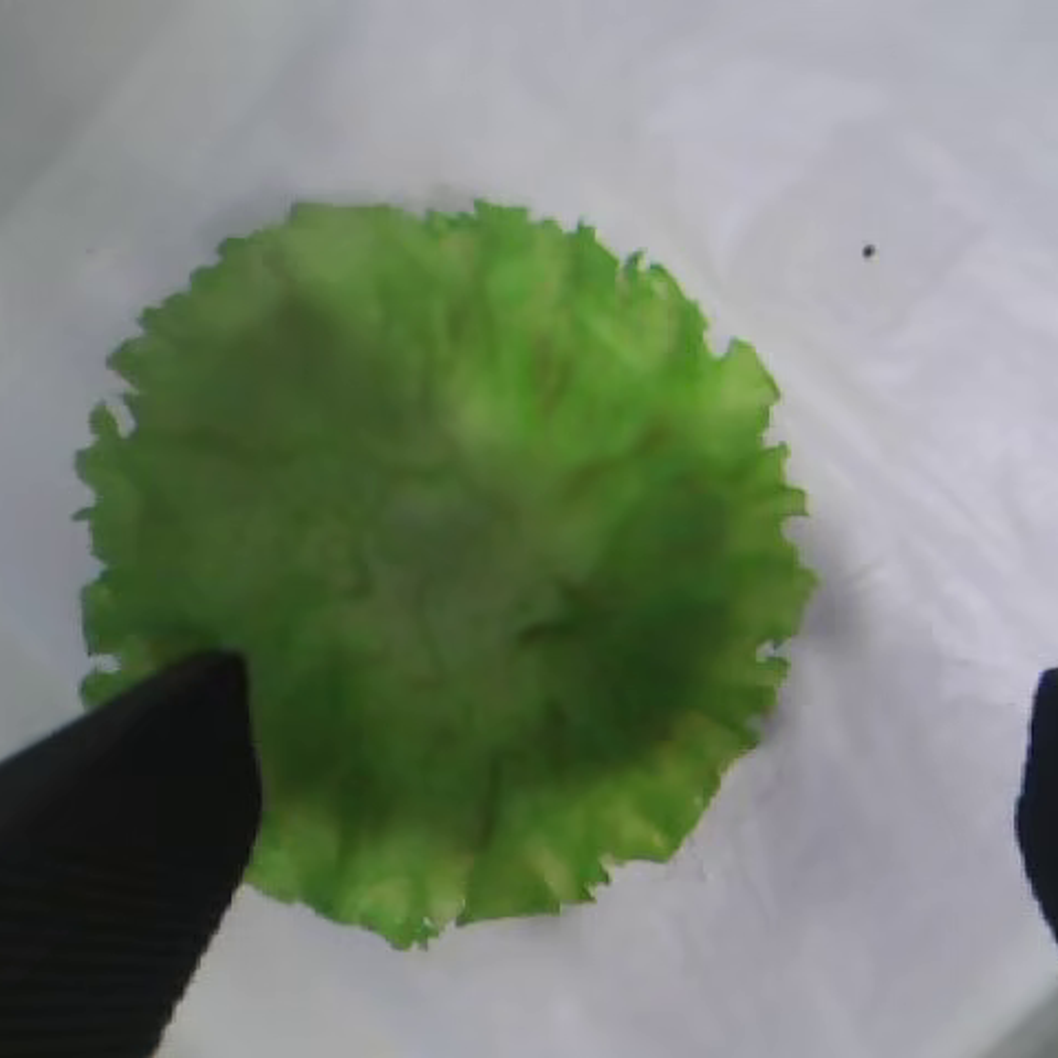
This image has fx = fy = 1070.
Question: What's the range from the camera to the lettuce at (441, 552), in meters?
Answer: Depth: 0.169m.

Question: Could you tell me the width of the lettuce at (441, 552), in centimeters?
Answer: Close to 11.4cm.

